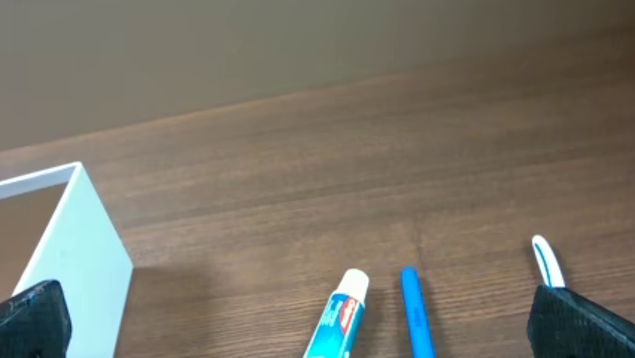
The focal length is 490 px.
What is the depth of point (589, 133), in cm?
42.4
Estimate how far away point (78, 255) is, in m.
0.30
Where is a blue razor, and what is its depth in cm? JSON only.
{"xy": [415, 328], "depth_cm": 27.0}
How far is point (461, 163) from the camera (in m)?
0.42
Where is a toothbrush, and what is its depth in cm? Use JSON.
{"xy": [543, 258], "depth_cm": 30.4}
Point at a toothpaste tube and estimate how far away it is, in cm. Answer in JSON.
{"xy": [334, 339], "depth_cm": 27.1}
